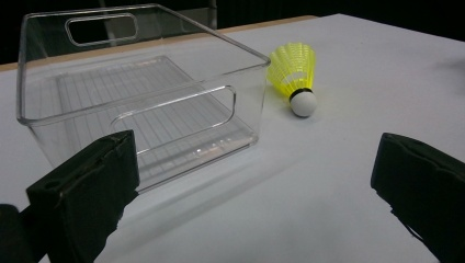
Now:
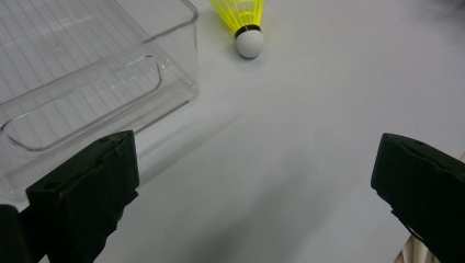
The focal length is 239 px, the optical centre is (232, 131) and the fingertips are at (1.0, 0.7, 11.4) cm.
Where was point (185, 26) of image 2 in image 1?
[261, 66]
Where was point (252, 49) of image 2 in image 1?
[306, 108]
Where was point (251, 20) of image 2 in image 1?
[304, 85]
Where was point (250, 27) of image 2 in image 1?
[304, 90]
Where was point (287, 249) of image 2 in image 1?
out of view
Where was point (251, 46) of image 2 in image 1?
[305, 105]
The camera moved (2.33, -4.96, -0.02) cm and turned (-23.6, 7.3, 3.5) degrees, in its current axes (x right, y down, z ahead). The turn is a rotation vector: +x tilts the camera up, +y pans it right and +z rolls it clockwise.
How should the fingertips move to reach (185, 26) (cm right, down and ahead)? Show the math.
Same point in image 1: (261, 66)
Lens distortion: small
Without the rotation = (261, 66) rotated by (23.6, -7.3, -3.5) degrees = (225, -61)
Shift in y = -61 − 26 = -87 px
Pixels from centre = -61 − 131 = -192 px
Depth = (focal length × move down − pixels from centre × move ahead) ÷ shift = (239 × (-4.96) − (-192) × (-0.02)) ÷ (-87) = (-1185.44 − 3.84) ÷ (-87) = -1189.28 ÷ (-87) = 13.7 cm
Right of the camera = (x − centre x) × depth ÷ focal length = (185 − 232) × 13.7 ÷ 239 = -2.7 cm
Down from the camera = (y − centre y) × depth ÷ focal length = (26 − 131) × 13.7 ÷ 239 = -6.0 cm
From the fingertips = (right, down, depth) − fingertips = (-2.7, -6.0, 13.7) − (1.0, 0.7, 11.4) = (-3.7, -6.7, 2.3) cm
Between the fingers? no
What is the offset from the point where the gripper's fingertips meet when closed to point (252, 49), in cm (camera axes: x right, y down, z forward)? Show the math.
Same point in image 1: (306, 108)
Lens distortion: small
Without the rotation = (306, 108) rotated by (23.6, -7.3, -3.5) degrees = (276, -4)
Shift in y = -4 − 49 = -53 px
Pixels from centre = -4 − 131 = -135 px
Depth = (focal length × move down − pixels from centre × move ahead) ÷ shift = (239 × (-4.96) − (-135) × (-0.02)) ÷ (-53) = (-1185.44 − 2.7) ÷ (-53) = -1188.14 ÷ (-53) = 22.4 cm
Right of the camera = (x − centre x) × depth ÷ focal length = (252 − 232) × 22.4 ÷ 239 = 1.9 cm
Down from the camera = (y − centre y) × depth ÷ focal length = (49 − 131) × 22.4 ÷ 239 = -7.7 cm
From the fingertips = (right, down, depth) − fingertips = (1.9, -7.7, 22.4) − (1.0, 0.7, 11.4) = (0.9, -8.4, 11.0) cm
Between the fingers? no
